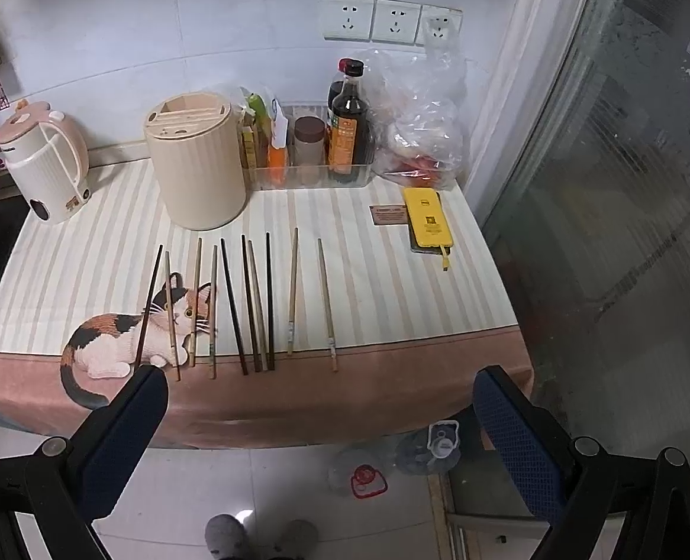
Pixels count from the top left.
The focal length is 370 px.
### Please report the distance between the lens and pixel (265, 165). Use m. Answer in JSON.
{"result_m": 0.675}

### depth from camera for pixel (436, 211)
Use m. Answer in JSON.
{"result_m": 0.699}

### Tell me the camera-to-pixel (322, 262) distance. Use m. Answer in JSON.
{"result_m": 0.632}

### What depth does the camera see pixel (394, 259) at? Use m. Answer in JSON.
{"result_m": 0.652}

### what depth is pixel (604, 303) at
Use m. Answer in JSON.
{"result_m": 0.537}

